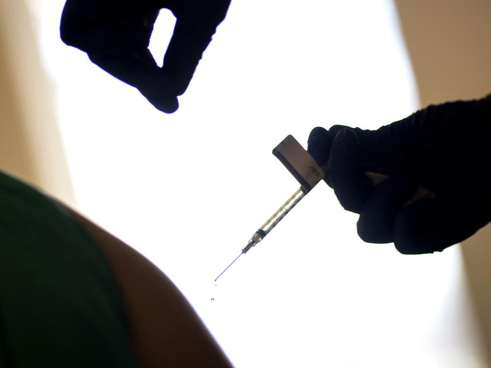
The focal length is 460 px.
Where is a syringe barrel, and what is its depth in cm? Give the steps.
Position in the image: (283, 211)
Edge pixels: (263, 237), (303, 190)
Apparent size = √((303 - 263)² + (237 - 190)²) = 62 px
True size ≈ 4.2 cm
Distance = focal length × true size / apparent size = 460 × 4.2 / 62 = 31.2 cm
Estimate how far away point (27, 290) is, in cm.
15.8
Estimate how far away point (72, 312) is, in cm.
15.9
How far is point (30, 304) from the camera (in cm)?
15.7
